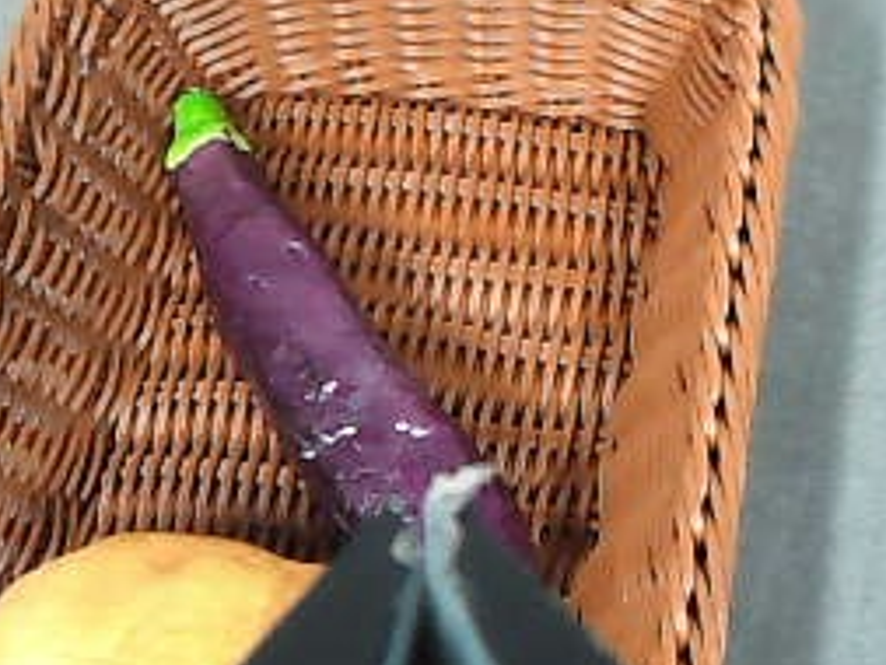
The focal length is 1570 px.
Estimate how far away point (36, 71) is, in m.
0.39
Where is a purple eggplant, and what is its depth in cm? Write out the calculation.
Position in the image: (365, 428)
Opposite edges: (238, 351), (339, 277)
Apparent span = sqrt((339 - 238)^2 + (351 - 277)^2) = 125 px
Physical span: about 3.0 cm
Depth = focal length * physical span / apparent span = 1570 * 3.0 / 125 = 37.7 cm
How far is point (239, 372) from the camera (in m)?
0.41
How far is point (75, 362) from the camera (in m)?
0.40
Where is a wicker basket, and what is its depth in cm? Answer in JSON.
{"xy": [523, 106], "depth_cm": 43.0}
